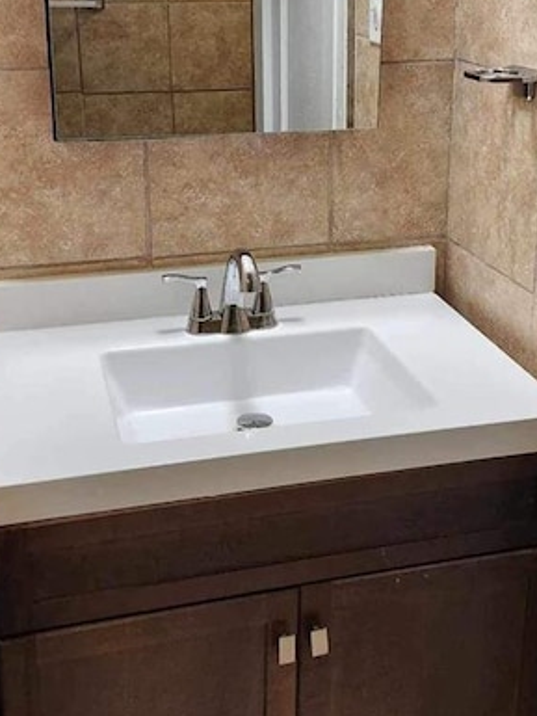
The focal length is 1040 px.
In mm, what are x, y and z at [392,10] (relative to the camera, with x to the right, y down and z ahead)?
(196, -547, 1583)

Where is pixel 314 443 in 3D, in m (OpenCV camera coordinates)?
(0.06, 0.10, 1.28)

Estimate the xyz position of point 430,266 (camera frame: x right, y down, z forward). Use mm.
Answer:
(274, -155, 1748)

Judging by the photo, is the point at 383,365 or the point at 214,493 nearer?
the point at 214,493

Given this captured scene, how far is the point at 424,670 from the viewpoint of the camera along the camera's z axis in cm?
147

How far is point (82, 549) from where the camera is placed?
1.27 m

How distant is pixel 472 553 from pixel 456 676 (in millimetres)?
188

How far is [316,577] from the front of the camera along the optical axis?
1.37 meters

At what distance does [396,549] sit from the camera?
139cm

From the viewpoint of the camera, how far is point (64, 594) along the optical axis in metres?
1.29

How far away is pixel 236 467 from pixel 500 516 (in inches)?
15.1

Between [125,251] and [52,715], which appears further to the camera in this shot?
[125,251]

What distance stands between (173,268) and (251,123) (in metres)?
0.26

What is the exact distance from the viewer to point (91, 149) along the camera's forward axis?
1547mm

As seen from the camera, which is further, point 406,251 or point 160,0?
point 406,251

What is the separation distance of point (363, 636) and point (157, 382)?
1.52ft

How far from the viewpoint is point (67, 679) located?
1.33m

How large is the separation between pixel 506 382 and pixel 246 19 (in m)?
0.65

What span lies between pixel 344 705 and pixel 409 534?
26cm

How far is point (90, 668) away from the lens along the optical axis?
1.33m

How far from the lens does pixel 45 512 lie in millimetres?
1217
